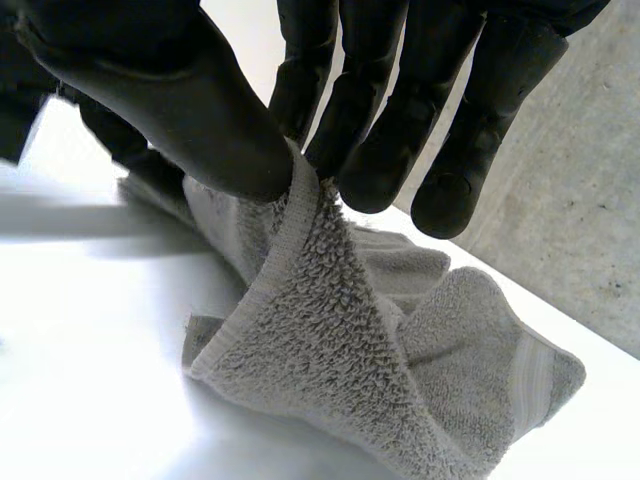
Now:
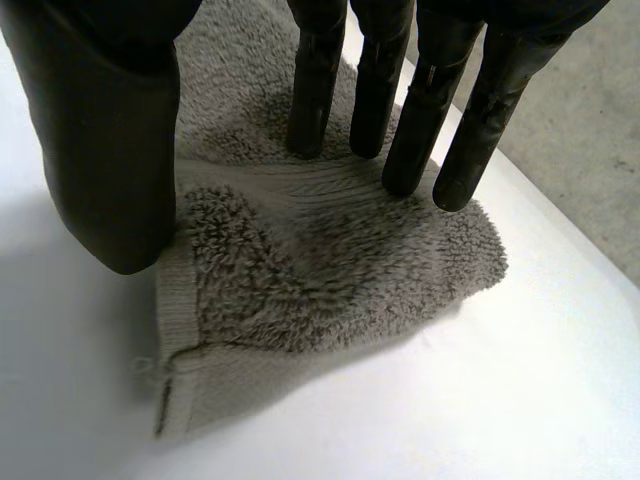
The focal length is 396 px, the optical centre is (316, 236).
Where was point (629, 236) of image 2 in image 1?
out of view
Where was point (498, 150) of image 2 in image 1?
[627, 355]
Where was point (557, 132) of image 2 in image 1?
out of view
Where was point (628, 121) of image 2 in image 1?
out of view
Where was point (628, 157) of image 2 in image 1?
out of view
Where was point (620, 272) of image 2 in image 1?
out of view
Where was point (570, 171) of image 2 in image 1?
out of view
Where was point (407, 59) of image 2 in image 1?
[486, 264]
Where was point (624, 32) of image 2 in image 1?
out of view
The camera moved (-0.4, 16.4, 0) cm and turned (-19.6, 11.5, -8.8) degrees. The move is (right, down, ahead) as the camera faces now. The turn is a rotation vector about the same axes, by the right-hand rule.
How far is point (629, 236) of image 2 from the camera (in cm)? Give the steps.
Match in image 1: out of view, so can't triangulate
Depth by eye ≈ 61.9 cm
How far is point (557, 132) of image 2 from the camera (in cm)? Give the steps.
Match in image 1: out of view, so can't triangulate
Depth by eye ≈ 63.1 cm
